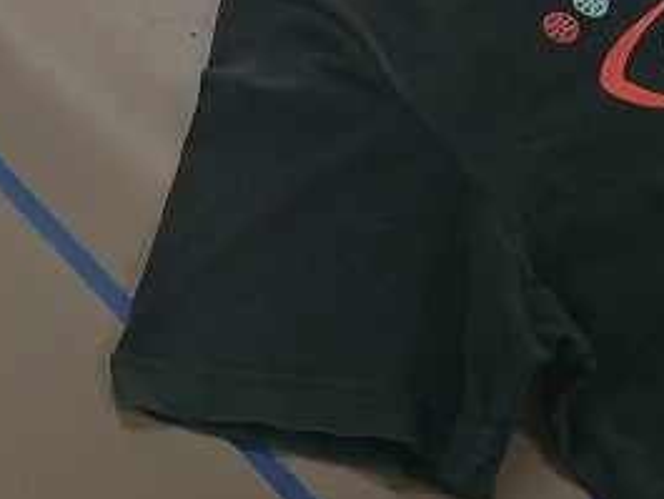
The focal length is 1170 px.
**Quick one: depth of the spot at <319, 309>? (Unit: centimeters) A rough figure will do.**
Roughly 51 centimeters

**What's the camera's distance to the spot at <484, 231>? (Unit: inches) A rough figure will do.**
Roughly 21 inches

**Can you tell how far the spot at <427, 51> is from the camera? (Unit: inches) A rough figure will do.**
Roughly 23 inches

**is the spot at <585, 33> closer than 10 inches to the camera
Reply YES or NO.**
NO

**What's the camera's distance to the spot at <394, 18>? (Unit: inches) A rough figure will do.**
Roughly 23 inches

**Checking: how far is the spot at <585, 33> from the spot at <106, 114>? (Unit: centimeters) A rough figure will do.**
Roughly 24 centimeters

